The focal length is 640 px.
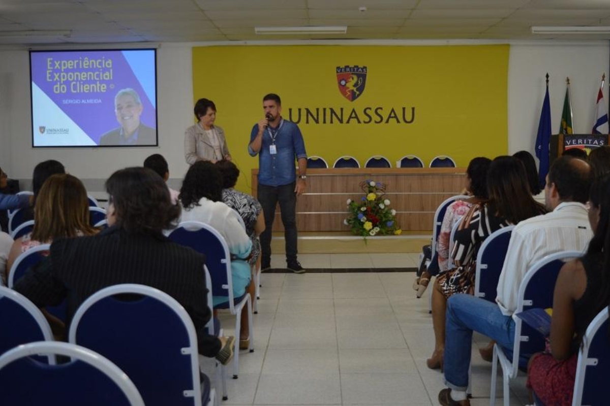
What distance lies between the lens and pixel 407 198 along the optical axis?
7457mm

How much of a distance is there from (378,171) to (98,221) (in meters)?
3.95

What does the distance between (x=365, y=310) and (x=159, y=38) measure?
20.1ft

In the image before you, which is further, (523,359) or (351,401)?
(351,401)

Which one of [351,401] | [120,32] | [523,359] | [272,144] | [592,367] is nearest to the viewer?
[592,367]

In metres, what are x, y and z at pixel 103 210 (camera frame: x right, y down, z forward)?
(-1.29, 0.05, 4.07)

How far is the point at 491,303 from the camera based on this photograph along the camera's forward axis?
2.74 metres

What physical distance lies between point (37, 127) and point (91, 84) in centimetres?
109

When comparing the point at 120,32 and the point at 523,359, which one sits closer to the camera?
the point at 523,359

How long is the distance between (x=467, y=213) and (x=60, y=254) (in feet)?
7.15

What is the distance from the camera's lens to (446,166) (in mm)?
8789

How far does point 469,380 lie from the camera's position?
3043mm

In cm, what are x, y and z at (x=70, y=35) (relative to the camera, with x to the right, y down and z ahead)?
(-319, -228, 864)

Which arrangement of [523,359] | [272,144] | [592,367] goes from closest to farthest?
[592,367]
[523,359]
[272,144]

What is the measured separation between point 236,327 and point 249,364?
0.87ft

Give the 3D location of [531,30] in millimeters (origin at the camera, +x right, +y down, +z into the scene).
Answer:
(2982, -2268, 8352)

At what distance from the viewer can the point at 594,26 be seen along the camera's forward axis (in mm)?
8367

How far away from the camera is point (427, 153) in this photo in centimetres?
963

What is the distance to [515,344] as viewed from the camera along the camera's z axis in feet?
7.88

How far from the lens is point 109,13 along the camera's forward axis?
24.7ft

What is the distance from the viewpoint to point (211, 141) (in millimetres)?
6414

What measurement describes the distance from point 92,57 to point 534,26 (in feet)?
20.9

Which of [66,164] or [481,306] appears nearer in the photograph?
[481,306]
